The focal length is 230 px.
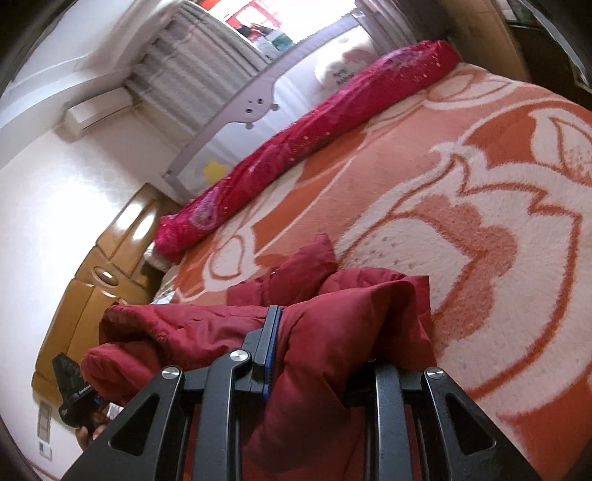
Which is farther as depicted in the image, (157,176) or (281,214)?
(157,176)

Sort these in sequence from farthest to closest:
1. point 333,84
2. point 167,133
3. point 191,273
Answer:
1. point 167,133
2. point 333,84
3. point 191,273

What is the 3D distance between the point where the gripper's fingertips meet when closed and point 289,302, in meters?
0.208

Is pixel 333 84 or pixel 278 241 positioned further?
pixel 333 84

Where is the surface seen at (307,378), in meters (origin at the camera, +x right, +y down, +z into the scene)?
(0.002, 0.044, 0.072)

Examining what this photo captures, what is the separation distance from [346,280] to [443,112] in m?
0.502

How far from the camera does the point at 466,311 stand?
0.193 m

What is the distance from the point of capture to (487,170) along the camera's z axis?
10.02 inches

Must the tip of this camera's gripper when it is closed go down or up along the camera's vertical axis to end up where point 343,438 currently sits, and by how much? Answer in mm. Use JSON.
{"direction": "down", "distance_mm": 38}

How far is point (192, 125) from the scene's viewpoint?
1.811 meters

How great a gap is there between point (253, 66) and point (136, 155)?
1283 mm

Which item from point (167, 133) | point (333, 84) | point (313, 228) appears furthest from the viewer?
point (167, 133)

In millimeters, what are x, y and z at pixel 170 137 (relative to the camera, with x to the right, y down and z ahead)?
(-1354, -1215, 1859)

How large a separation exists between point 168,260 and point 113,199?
71.8 cm

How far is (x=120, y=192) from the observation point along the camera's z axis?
128.2 centimetres

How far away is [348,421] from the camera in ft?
0.227

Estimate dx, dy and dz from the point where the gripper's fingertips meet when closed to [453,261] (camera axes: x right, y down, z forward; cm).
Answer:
(18.9, -2.7, 10.9)

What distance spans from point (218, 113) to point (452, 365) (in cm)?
159.7

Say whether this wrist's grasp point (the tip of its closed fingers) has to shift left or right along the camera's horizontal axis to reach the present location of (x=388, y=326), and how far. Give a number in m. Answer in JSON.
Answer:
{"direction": "right", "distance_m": 0.037}

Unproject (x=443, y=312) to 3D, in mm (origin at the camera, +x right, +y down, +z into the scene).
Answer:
(161, 66, 214)

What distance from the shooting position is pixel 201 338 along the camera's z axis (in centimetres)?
12.4

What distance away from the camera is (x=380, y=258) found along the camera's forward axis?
0.322m

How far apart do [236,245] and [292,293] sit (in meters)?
0.465

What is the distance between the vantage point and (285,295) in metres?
0.339

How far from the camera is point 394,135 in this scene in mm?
492

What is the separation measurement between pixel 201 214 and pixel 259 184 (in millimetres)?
359

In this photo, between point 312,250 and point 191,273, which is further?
point 191,273
